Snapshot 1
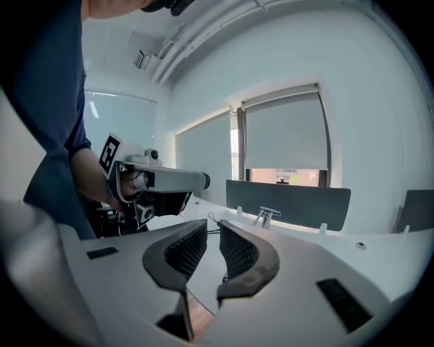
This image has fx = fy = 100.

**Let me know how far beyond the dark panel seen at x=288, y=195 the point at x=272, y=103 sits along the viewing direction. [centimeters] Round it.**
24

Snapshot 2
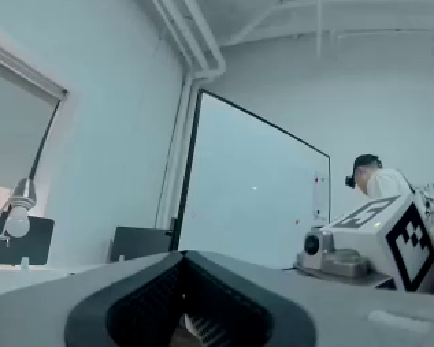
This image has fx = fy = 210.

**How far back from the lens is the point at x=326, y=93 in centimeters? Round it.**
204

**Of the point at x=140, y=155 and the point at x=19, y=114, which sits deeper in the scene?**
point at x=140, y=155

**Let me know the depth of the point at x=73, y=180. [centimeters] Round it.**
101

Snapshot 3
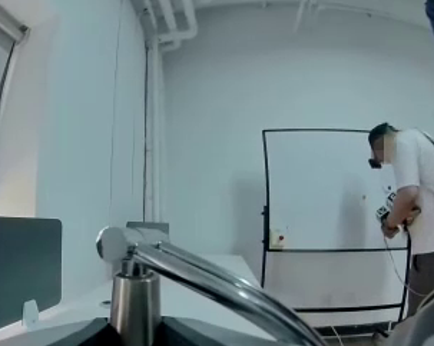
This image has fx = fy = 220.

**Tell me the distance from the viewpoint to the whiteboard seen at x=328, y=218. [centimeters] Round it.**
163

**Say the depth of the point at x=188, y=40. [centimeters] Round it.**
225

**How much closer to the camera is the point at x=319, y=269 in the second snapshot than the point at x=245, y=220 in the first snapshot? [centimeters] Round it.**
49

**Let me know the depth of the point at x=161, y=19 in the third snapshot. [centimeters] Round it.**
187

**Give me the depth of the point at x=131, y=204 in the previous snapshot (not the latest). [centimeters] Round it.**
150

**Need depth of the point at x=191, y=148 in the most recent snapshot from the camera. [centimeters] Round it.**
194

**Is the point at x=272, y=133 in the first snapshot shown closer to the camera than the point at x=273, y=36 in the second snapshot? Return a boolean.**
true

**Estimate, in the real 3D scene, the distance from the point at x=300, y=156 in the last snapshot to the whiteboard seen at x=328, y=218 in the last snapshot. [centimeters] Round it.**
49

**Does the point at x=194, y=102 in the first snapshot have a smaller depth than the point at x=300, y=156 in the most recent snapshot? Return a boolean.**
true

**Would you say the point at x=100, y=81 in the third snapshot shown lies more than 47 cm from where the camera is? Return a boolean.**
true

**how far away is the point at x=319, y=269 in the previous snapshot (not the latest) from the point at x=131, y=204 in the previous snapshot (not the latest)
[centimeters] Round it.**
155

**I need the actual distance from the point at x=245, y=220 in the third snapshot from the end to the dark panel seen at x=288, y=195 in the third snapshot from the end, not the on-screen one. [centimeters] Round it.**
32

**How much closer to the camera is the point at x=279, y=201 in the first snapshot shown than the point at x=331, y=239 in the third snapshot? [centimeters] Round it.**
104

